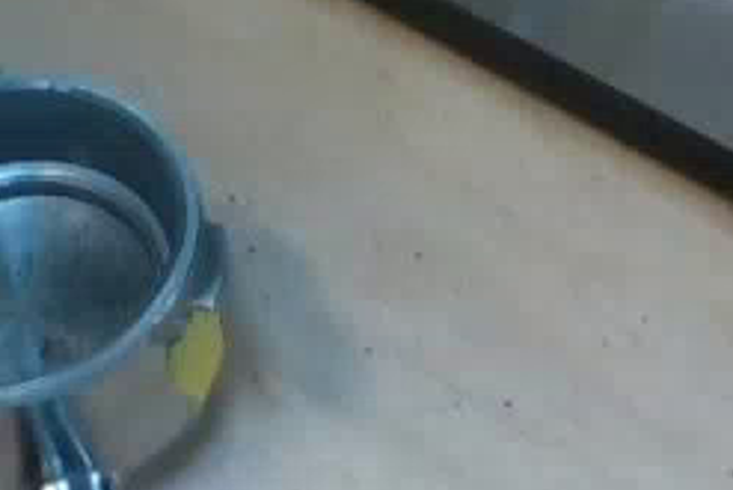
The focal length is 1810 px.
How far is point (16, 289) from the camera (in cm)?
28.3
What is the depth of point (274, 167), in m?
0.309
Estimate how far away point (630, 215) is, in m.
0.295
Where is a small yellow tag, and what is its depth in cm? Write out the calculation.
Location: (194, 360)
Edge pixels: (179, 391), (219, 312)
Size in the image = sqrt((219 - 179)^2 + (391 - 312)^2) = 89 px
Actual size ≈ 1.3 cm
Depth = focal length * actual size / size in the image = 1810 * 1.3 / 89 = 26.4 cm
